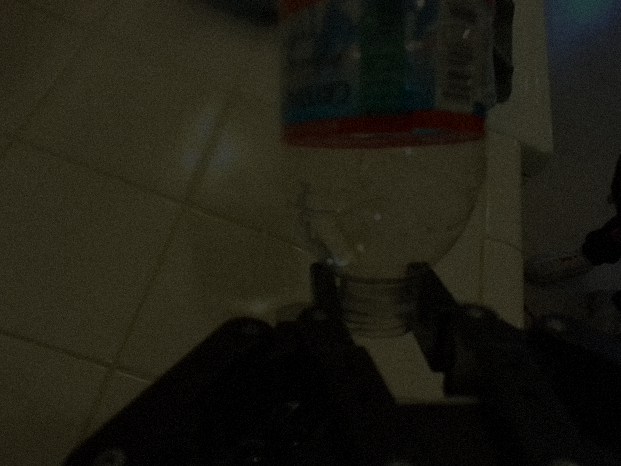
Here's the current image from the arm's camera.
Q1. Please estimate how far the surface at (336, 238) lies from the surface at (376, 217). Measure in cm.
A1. 1.4 cm

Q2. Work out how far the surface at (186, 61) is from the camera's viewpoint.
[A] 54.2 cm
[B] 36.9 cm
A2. [B] 36.9 cm

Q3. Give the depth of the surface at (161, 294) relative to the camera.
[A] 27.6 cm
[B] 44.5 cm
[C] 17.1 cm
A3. [A] 27.6 cm

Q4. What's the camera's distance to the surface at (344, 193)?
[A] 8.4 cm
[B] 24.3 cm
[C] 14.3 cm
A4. [C] 14.3 cm

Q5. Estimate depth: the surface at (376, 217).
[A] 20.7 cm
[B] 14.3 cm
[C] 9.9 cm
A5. [B] 14.3 cm

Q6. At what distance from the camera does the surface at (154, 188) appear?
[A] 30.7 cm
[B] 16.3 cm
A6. [A] 30.7 cm

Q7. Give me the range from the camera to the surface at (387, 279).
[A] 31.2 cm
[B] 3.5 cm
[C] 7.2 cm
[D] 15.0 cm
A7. [D] 15.0 cm

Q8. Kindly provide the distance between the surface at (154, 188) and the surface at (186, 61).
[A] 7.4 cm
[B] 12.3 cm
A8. [B] 12.3 cm

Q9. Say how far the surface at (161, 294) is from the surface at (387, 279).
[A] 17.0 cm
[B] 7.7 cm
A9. [A] 17.0 cm

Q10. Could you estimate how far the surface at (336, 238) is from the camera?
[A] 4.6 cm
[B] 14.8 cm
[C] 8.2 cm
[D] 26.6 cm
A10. [B] 14.8 cm

